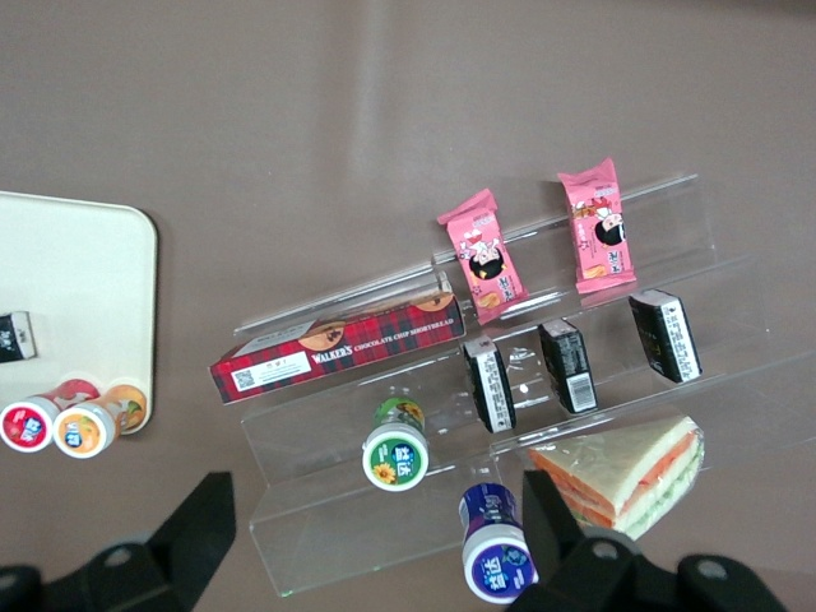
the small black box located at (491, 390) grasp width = 32 mm
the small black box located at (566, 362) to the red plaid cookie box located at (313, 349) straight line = 226 mm
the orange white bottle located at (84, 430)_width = 48 mm
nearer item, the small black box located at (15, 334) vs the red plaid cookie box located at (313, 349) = the red plaid cookie box
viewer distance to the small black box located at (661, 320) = 412 mm
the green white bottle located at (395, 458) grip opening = 50 mm
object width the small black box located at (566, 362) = 35 mm
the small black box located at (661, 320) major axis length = 83 mm
